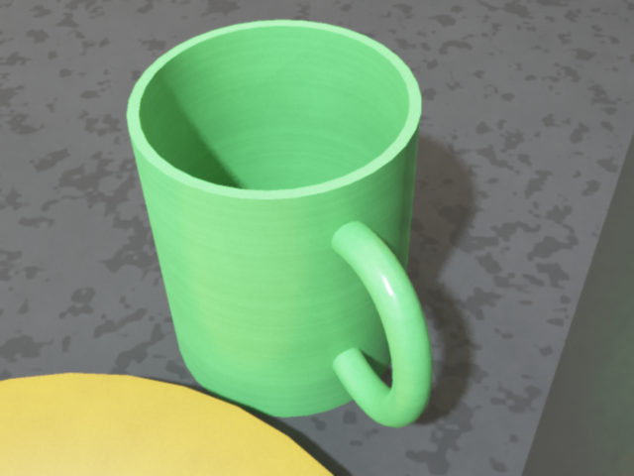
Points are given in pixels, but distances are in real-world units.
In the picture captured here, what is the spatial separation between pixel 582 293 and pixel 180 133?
0.141 meters

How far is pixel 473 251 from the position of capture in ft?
1.018

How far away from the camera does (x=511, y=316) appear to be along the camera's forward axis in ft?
0.946

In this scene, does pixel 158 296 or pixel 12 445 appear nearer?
pixel 12 445

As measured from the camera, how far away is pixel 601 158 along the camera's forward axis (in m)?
0.346

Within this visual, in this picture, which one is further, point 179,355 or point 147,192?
point 179,355

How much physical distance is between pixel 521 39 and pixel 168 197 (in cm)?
26.0

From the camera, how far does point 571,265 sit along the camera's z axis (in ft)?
0.999

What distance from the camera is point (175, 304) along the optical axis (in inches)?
9.81

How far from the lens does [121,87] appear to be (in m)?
0.387

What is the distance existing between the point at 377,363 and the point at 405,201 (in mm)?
63

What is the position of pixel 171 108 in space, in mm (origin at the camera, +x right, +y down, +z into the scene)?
(-43, -38, 244)

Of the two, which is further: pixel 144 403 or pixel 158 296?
pixel 158 296

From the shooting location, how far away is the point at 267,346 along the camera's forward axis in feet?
0.774

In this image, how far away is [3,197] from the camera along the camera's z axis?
1.102 ft

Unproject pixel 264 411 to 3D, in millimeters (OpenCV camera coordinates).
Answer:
(-16, 55, 261)

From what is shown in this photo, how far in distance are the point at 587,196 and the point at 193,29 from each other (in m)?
0.214
